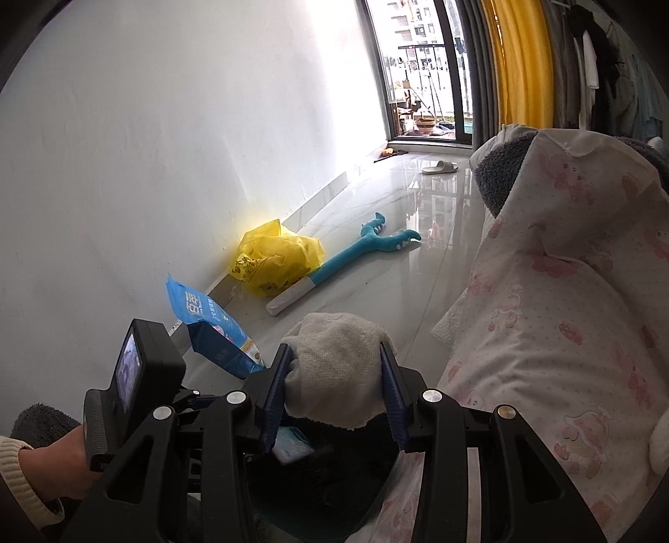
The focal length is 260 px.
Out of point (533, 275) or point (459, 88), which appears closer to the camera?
point (533, 275)

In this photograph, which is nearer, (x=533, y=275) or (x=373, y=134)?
(x=533, y=275)

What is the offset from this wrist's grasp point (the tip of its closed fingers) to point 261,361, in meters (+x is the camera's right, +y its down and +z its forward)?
(-0.215, 0.198, 0.586)

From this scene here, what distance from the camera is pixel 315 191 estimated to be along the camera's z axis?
1296 mm

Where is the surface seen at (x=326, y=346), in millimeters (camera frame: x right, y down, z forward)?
(-3, 27, 105)

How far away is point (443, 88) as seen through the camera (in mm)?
1988

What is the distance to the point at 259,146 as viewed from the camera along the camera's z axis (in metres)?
0.916

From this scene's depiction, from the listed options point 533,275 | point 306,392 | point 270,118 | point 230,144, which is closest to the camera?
point 306,392

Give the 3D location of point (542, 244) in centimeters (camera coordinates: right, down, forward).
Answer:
(23.8, -4.3, 21.9)

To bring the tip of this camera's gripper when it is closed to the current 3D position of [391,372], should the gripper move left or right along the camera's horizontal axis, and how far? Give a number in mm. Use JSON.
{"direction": "right", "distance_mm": 22}

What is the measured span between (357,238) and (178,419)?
41.64 inches

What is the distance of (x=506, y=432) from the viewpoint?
0.053 m

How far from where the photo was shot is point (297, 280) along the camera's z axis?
910mm

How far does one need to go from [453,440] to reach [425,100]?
3188 mm

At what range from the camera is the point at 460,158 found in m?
1.599

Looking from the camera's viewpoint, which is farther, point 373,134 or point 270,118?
point 373,134

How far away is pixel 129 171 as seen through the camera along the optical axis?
52.2 centimetres

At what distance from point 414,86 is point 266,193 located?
2376mm

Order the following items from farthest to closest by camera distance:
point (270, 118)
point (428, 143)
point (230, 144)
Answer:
point (428, 143) → point (270, 118) → point (230, 144)

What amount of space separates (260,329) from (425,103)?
2.927m

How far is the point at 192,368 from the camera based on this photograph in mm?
761

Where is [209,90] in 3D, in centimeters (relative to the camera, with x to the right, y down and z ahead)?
(-43.7, -67.3, 63.7)

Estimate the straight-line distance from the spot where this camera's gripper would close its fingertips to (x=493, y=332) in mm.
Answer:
188

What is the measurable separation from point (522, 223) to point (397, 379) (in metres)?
0.239

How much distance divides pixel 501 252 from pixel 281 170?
3.342ft

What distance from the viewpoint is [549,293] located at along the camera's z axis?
191 millimetres

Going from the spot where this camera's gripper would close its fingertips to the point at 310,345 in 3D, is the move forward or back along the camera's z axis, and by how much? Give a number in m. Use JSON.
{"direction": "back", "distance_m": 0.022}
